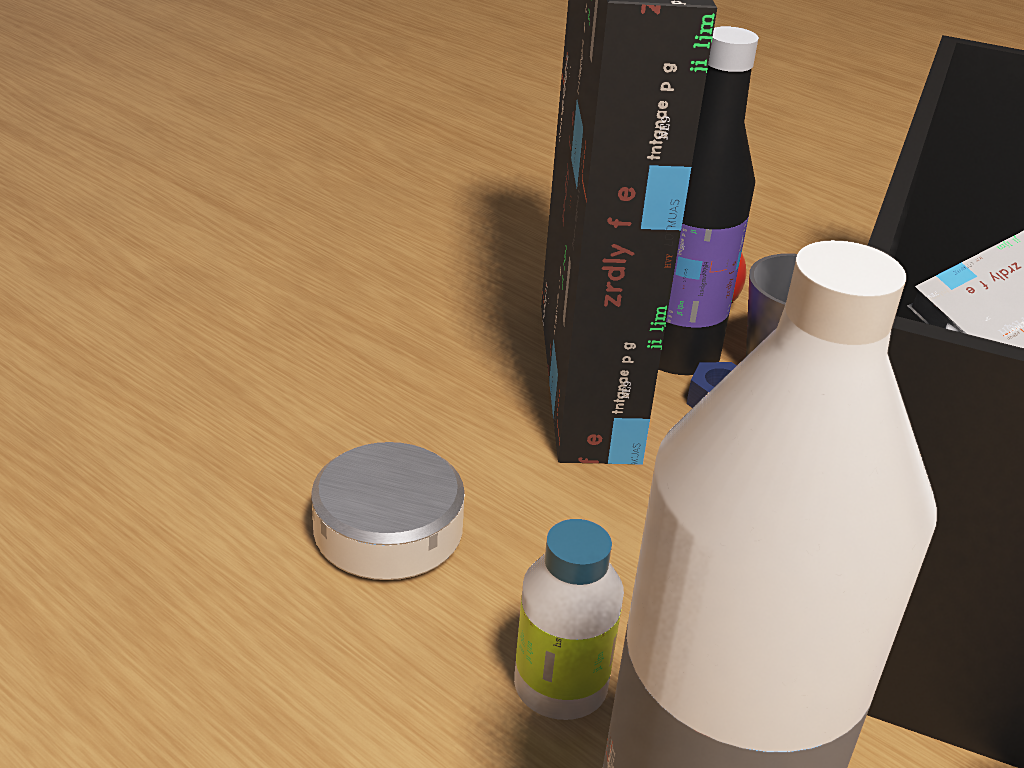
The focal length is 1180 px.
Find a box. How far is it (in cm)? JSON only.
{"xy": [618, 214], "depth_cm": 63.7}
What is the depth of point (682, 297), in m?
0.79
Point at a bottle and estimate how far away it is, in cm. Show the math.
Pixel: (713, 210)
Edges: (690, 374), (746, 30)
Apparent span = √((746 − 690)² + (374 − 30)²) = 349 px
Real span ≈ 23.4 cm
Depth = focal length × real span ÷ apparent span = 1180 × 23.4 ÷ 349 = 79.1 cm
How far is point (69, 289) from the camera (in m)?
0.87
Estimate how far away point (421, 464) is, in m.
0.68
